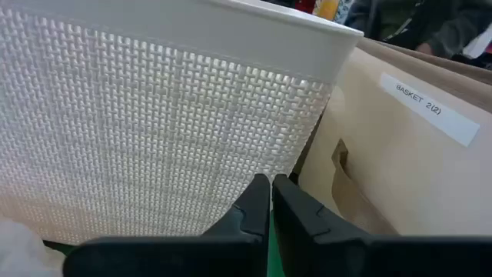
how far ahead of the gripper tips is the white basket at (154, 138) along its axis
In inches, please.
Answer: 1.5 in
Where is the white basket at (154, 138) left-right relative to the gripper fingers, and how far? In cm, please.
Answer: 6.4 cm to the left
